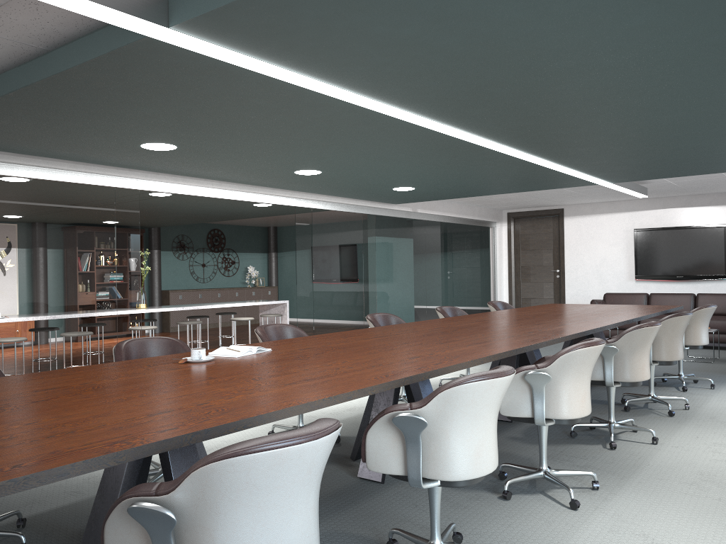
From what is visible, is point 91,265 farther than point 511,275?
No

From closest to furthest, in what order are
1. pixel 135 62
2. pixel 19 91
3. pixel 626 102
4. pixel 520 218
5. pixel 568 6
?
pixel 568 6 < pixel 135 62 < pixel 19 91 < pixel 626 102 < pixel 520 218

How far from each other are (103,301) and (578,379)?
4.03 m

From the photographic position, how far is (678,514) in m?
2.79

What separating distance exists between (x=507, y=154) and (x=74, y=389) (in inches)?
152

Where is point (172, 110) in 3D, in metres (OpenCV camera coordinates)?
(-1.08, -0.91, 3.55)

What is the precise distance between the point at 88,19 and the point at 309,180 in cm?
372

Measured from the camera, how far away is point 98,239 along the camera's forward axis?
17.5 ft

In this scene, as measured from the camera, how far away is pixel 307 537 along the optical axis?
1.43 m

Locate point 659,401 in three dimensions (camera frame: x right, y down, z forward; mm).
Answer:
(2237, 983, 4752)

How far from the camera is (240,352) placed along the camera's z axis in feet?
9.89

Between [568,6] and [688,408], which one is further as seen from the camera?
[688,408]

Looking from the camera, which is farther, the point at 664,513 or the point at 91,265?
the point at 91,265

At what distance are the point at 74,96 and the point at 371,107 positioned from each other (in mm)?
1559

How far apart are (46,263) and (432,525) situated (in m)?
3.97

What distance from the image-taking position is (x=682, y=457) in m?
3.63

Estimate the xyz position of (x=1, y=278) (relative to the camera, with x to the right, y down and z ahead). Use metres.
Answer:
(-2.70, 0.05, 4.70)

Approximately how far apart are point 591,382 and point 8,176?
4.44 meters

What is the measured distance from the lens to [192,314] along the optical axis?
41.6ft

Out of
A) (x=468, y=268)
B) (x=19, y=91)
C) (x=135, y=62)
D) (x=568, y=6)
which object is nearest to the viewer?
(x=568, y=6)

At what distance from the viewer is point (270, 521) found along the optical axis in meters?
1.34

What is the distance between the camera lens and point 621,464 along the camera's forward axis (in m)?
3.52

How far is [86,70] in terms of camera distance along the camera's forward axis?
2835 millimetres
